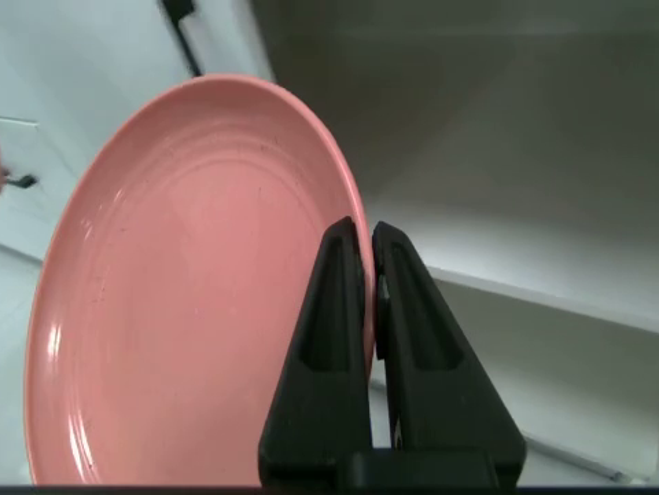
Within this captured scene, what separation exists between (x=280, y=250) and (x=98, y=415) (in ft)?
0.336

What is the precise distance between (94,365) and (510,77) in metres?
0.615

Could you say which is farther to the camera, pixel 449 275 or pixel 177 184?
pixel 449 275

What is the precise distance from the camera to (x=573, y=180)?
1.499 feet

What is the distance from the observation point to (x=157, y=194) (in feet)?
0.574

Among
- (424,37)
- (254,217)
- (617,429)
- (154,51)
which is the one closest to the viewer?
(254,217)

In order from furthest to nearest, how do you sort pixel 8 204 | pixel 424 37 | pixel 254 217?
pixel 8 204 > pixel 424 37 > pixel 254 217

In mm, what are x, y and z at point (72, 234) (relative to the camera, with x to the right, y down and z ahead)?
(-104, -5, 180)

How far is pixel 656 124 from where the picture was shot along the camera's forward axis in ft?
1.587

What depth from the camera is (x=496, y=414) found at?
2.80 inches

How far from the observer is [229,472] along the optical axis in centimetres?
14.1

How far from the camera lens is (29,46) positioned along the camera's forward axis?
1.609 feet

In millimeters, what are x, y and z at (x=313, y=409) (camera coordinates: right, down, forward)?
(-3, 26, 71)

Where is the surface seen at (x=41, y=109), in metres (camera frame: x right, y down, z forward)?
(-0.380, -0.182, 0.587)

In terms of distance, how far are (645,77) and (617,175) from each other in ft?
0.626

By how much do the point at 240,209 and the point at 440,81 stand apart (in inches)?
22.33

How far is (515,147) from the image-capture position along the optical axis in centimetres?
51.3

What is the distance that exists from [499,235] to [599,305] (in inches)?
4.26

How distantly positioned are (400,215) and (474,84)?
259 mm

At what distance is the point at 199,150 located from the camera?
16.5 centimetres

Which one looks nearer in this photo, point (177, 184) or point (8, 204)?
point (177, 184)

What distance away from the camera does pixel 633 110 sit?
0.506 m

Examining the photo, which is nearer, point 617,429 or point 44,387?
point 44,387
